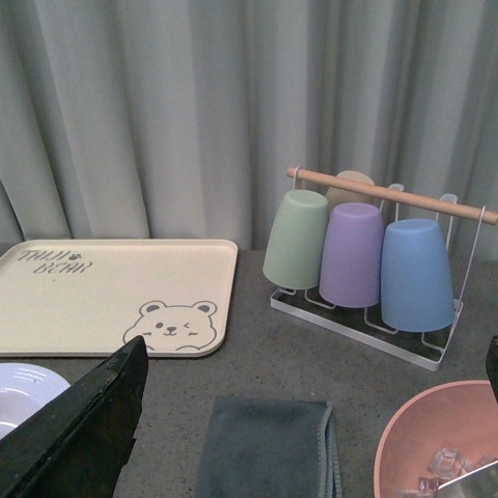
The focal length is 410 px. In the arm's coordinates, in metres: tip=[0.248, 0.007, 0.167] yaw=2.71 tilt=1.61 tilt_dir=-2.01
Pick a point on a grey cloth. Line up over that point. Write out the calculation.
Grey cloth: at (269, 448)
Spot straight below the gripper: below the picture
Offset right in the picture ≈ -0.020 m
Offset up in the picture ≈ 0.172 m
Picture right, in the arm's axes = (cos(yaw), sin(yaw)) = (cos(2.71), sin(2.71)) = (-0.908, 0.418)
Picture up, in the arm's axes = (-sin(yaw), cos(yaw)) = (-0.418, -0.908)
Move = offset right · picture right + offset up · picture up = -0.020 · (-0.908, 0.418) + 0.172 · (-0.418, -0.908) = (-0.054, -0.165) m
Target = tip + move = (0.248, 0.007) + (-0.054, -0.165) = (0.194, -0.158) m
Distance to move = √((-0.054)² + (-0.165)²) = 0.174 m
Lined up to begin with (within 0.02 m)? 0.174 ≥ 0.02, so no
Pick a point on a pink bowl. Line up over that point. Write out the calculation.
Pink bowl: at (446, 410)
Spot straight below the gripper: below the picture
Offset right in the picture ≈ 0.124 m
Offset up in the picture ≈ 0.155 m
Picture right, in the arm's axes = (cos(yaw), sin(yaw)) = (cos(2.71), sin(2.71)) = (-0.908, 0.418)
Picture up, in the arm's axes = (-sin(yaw), cos(yaw)) = (-0.418, -0.908)
Move = offset right · picture right + offset up · picture up = 0.124 · (-0.908, 0.418) + 0.155 · (-0.418, -0.908) = (-0.177, -0.089) m
Target = tip + move = (0.248, 0.007) + (-0.177, -0.089) = (0.071, -0.082) m
Distance to move = √((-0.177)² + (-0.089)²) = 0.198 m
Lined up to begin with (within 0.02 m)? 0.198 ≥ 0.02, so no
